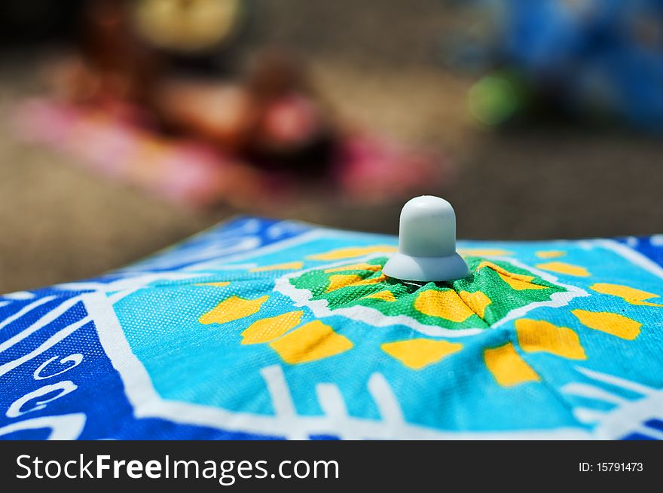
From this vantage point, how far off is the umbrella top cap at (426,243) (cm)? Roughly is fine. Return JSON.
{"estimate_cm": 61}
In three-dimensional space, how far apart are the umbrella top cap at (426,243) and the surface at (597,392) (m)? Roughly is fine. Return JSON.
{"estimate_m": 0.12}
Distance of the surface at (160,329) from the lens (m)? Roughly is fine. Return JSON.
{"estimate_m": 0.60}
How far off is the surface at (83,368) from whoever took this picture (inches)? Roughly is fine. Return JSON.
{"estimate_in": 23}
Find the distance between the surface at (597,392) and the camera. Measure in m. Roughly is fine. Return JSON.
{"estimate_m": 0.53}
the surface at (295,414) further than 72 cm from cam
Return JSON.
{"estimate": false}
